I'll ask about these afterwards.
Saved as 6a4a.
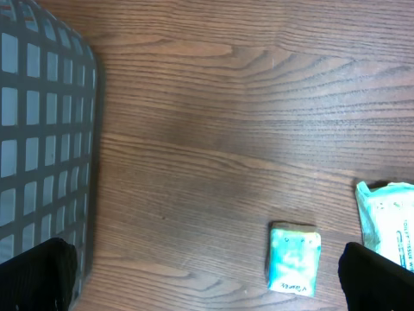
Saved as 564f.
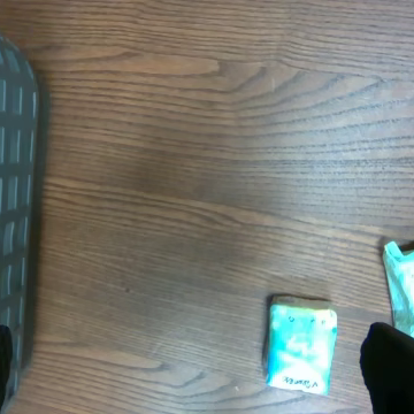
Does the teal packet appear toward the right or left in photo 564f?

right

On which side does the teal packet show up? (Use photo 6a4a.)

right

